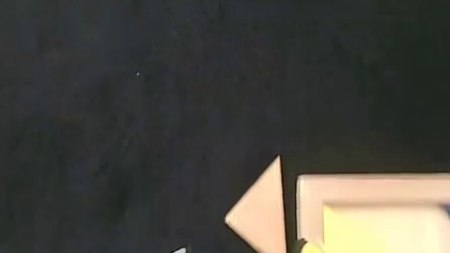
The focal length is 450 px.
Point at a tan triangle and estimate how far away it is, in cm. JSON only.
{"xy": [261, 214], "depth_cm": 18.3}
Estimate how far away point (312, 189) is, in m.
0.18
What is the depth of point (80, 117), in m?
0.19
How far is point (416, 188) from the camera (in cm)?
18.6
